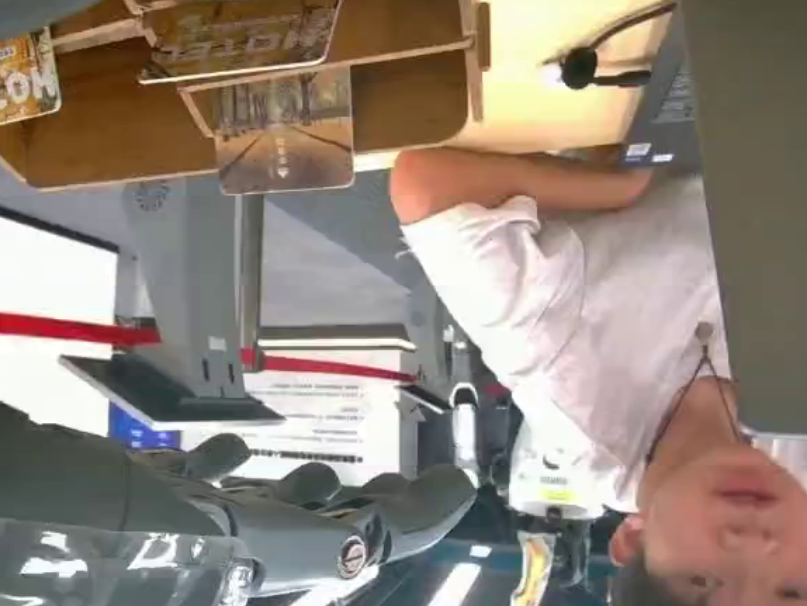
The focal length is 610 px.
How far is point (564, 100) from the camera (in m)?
0.455
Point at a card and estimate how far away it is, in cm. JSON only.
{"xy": [284, 115], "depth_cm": 21.5}
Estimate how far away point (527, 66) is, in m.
0.410
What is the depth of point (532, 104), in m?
0.464
